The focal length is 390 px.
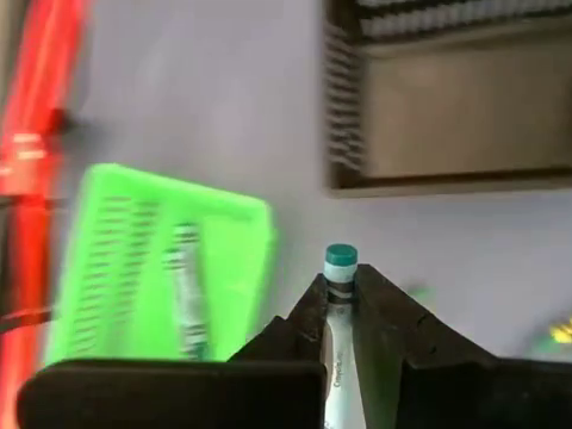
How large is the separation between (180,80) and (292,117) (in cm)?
9.1

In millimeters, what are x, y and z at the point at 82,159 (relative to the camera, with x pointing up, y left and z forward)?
(43, 159, 302)

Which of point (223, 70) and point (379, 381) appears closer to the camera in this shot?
point (379, 381)

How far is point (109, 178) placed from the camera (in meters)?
0.23

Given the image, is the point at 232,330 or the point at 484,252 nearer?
the point at 484,252

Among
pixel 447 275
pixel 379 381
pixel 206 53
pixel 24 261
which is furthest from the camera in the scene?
pixel 206 53

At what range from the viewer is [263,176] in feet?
0.84

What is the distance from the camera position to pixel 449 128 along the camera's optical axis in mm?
220

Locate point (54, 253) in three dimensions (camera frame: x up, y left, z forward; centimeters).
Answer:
(-3.1, 18.4, 30.3)

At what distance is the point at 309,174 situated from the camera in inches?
9.67

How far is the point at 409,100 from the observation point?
22.7cm

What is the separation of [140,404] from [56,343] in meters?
0.24

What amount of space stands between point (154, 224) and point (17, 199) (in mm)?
86

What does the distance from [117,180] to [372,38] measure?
0.17 meters

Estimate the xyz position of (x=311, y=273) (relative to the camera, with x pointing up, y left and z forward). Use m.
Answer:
(-0.037, -0.016, 0.242)

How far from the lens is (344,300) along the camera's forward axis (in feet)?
0.29

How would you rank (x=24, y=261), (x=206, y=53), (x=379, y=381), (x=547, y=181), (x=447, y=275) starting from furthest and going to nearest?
1. (x=206, y=53)
2. (x=24, y=261)
3. (x=447, y=275)
4. (x=547, y=181)
5. (x=379, y=381)

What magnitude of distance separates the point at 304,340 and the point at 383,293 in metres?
0.03

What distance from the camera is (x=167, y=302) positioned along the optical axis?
0.27 m

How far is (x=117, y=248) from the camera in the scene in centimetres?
25.1

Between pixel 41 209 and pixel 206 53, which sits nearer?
pixel 41 209

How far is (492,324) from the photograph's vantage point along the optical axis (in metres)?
0.21

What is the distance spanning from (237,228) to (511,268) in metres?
0.16
